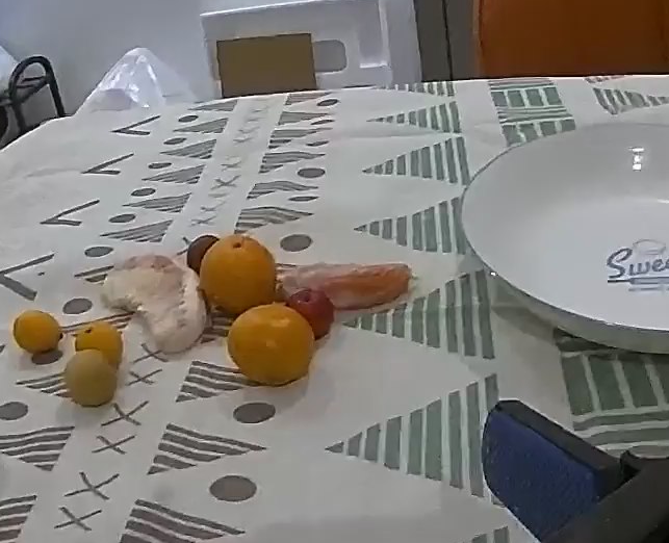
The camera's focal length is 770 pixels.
The point at (138, 176) is how far from the camera? No need to be exact.

0.59 m

The point at (308, 293) is how far from the camera? No need to be exact.

0.39 m

The point at (51, 49) is how far from the camera? No need to be exact.

1.98 m

The point at (521, 352) is how far from the camera? No need to be exact.

0.36 m

The point at (606, 71) is how far from the camera? No need to be exact.

0.84 m

The point at (632, 483) is how far from the camera? No need to be exact.

0.09 m

